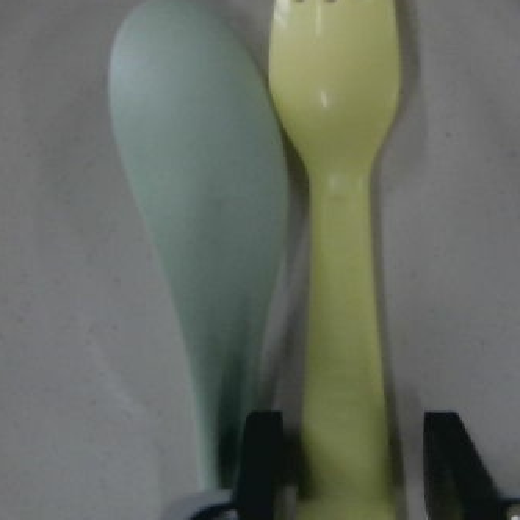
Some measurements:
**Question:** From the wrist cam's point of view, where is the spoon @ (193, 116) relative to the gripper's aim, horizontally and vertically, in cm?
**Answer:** 3.3 to the left; 7.5 up

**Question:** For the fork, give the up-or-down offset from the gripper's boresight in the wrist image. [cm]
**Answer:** 8.9 up

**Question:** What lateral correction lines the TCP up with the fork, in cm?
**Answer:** 0.4 to the left

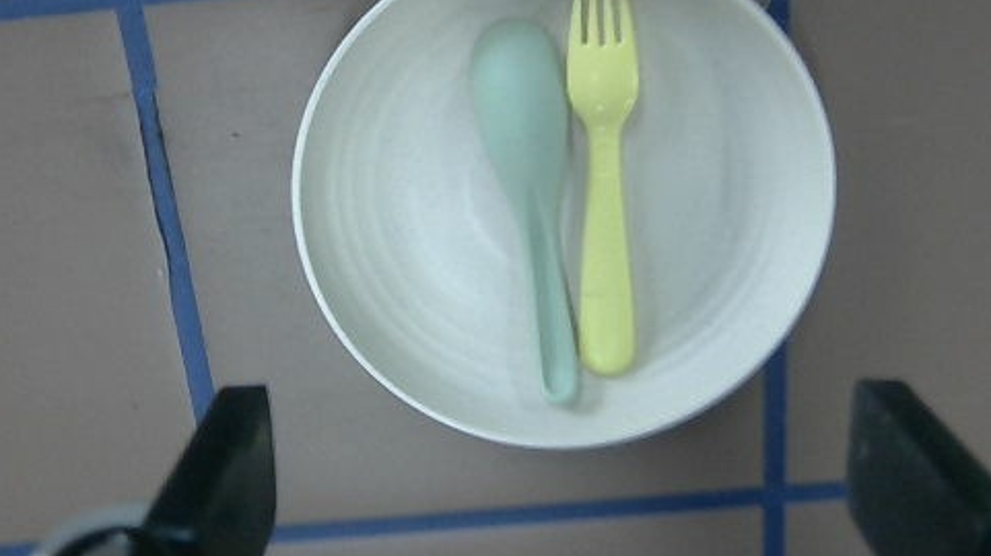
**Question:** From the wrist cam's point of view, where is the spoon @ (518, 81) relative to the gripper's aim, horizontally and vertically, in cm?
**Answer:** 0.6 to the left; 3.2 up

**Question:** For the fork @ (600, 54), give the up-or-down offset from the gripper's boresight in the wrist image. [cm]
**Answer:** 4.2 up

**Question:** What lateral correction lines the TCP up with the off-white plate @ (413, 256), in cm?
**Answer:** 4.7 to the left

